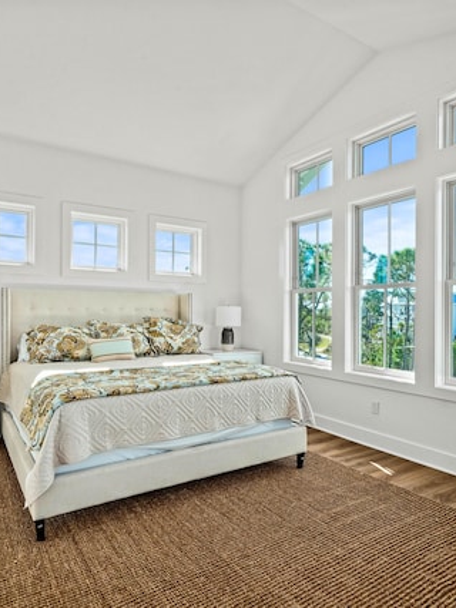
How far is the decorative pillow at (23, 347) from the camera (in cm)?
386.1
